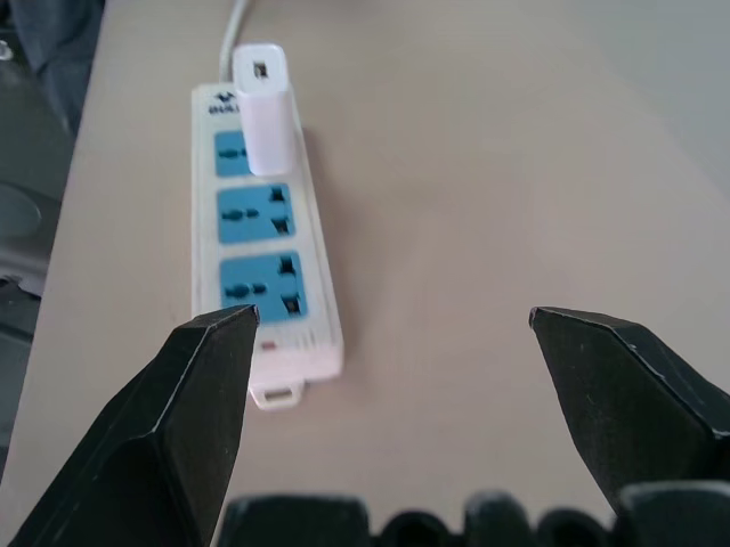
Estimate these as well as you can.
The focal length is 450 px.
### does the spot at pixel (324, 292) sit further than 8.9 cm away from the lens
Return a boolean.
True

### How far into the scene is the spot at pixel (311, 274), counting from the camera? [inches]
Approximately 7.1 in.

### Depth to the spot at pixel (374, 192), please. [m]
I'd say 0.253 m.

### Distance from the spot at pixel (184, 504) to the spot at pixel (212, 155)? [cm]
Somewhere around 18.2 cm.

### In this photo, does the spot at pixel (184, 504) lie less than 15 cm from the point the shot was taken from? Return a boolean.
True

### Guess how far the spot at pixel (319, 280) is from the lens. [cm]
The camera is 17.9 cm from the spot at pixel (319, 280).

